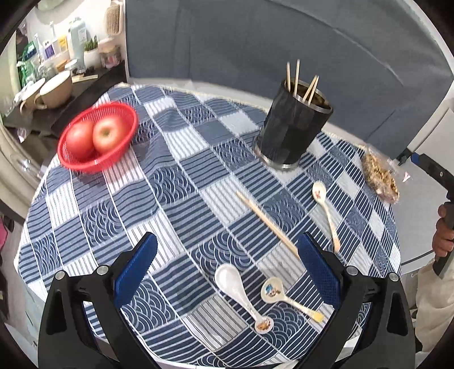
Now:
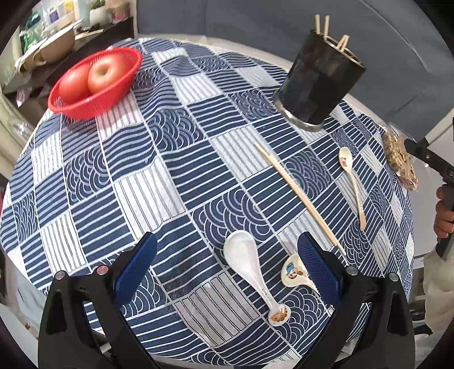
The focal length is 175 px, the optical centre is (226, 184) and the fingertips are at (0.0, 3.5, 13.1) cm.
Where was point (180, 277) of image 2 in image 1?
[185, 299]
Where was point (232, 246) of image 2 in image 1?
[221, 275]
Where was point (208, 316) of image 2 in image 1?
[207, 327]
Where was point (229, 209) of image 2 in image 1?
[218, 248]
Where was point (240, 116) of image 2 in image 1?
[224, 168]
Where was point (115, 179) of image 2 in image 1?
[128, 227]
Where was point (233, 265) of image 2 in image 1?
[224, 288]
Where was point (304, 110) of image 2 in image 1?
[279, 154]
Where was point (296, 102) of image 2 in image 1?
[271, 148]
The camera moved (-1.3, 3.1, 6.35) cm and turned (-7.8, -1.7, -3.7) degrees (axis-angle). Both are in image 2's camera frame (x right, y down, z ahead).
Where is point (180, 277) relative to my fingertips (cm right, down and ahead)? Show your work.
Match in image 1: (185, 299)
Lens distortion: too large to triangulate
Depth by eye: about 16.0 cm
Right of the camera: about -4.7 cm
Down from the camera: about 9.6 cm
Offset = (right, down, depth) - fingertips = (-4.7, 9.6, 16.0) - (0.0, 3.5, 13.1) = (-4.7, 6.1, 2.9) cm
If I closed now, would that point be between the fingertips? no
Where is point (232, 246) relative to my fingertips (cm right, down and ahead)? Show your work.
Match in image 1: (221, 275)
Lens distortion: too large to triangulate
Depth by eye: about 16.1 cm
Right of the camera: about 0.6 cm
Down from the camera: about 6.0 cm
Offset = (right, down, depth) - fingertips = (0.6, 6.0, 16.1) - (0.0, 3.5, 13.1) = (0.6, 2.5, 3.0) cm
If I closed now, would that point be between the fingertips? no
